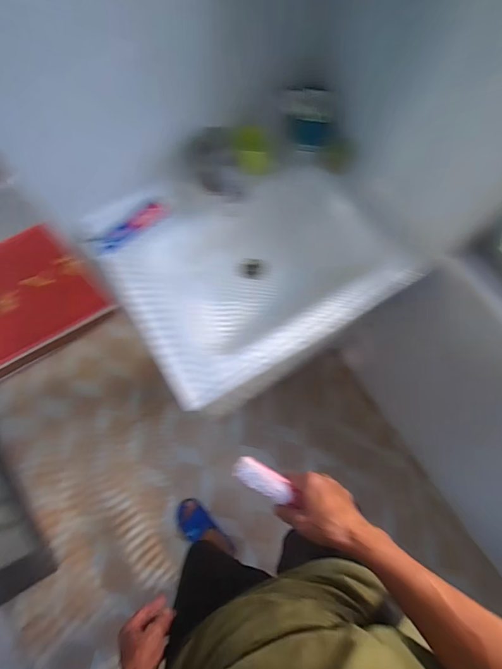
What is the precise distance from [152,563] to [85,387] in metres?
0.66

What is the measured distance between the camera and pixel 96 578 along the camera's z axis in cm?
118.1

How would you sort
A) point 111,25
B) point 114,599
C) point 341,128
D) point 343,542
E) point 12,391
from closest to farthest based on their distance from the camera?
point 343,542 < point 111,25 < point 341,128 < point 114,599 < point 12,391

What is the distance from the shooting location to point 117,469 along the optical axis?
1.30 meters

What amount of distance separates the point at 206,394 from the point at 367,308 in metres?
0.35

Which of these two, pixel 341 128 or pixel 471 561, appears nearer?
pixel 341 128

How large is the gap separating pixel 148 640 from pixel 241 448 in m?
0.87

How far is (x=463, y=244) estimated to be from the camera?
0.72 m

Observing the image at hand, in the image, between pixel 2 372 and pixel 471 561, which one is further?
pixel 2 372

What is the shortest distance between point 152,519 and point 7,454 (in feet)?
1.88

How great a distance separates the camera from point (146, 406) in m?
1.33

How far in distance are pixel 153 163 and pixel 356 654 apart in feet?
2.83

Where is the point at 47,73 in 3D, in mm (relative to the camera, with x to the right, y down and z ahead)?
(-348, -447, 609)

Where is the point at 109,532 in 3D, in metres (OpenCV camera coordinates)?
(-0.489, 0.684, 1.235)

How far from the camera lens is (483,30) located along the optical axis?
2.089 ft

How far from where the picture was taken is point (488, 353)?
2.697 feet

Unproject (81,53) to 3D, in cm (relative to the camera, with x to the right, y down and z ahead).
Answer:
(-30.4, -50.5, 64.0)

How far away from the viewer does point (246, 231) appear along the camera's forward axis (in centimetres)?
87.4

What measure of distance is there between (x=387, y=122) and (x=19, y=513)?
5.257 feet

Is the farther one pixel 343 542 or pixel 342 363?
pixel 342 363

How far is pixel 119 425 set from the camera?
1328 mm

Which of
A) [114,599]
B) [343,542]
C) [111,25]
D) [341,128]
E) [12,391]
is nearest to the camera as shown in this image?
[343,542]

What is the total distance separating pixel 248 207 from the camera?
0.85 metres
